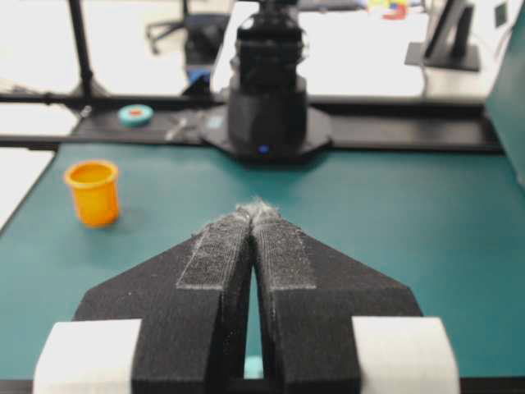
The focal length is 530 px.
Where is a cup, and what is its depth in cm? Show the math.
Position in the image: (93, 191)
Edges: (90, 161), (93, 226)
Apparent size = √((93 − 90)² + (226 − 161)²) = 65 px
True size ≈ 7.8 cm
Depth = focal length × true size ÷ apparent size = 530 × 7.8 ÷ 65 = 63.6 cm
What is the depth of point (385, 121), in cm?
88.7
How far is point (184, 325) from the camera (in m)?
0.080
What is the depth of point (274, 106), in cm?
72.8
